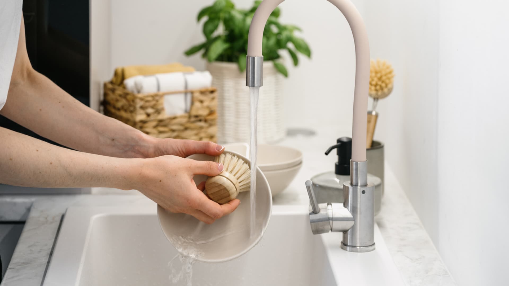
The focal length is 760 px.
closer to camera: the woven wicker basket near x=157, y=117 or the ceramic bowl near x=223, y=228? The ceramic bowl.
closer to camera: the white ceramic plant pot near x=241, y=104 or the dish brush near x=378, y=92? The dish brush.
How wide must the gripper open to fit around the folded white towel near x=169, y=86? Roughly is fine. Approximately 0.1 metres.
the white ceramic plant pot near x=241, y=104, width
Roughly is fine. Approximately 0.2 metres.
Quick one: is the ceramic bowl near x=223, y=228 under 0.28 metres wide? Yes.
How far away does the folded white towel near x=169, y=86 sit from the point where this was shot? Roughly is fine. Approximately 1.6 metres.
